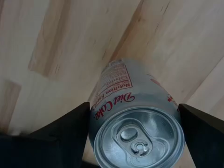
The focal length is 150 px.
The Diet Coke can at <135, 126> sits 8.6 centimetres from the camera.
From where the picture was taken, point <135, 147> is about 9.0 centimetres away.
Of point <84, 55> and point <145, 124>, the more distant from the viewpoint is point <84, 55>.
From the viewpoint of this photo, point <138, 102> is 8.5 centimetres away.
